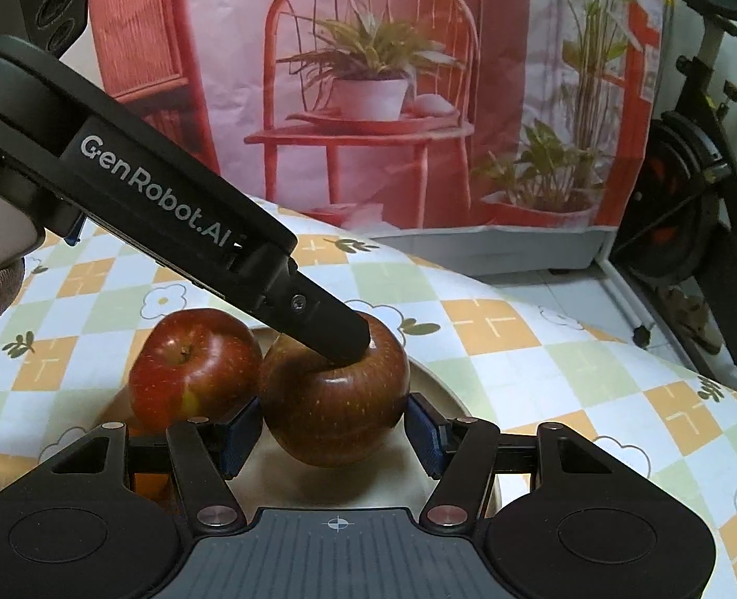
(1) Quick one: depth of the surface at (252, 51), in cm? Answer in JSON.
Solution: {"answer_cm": 58.7}
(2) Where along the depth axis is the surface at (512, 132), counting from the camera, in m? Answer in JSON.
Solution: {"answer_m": 0.758}
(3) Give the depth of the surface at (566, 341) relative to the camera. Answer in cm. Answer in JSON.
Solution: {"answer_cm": 24.4}
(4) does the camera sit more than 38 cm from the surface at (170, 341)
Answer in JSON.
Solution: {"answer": false}
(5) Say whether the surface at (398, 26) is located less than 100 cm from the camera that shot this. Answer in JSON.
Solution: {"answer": true}
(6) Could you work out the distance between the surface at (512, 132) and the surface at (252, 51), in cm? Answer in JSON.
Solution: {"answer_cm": 55.4}
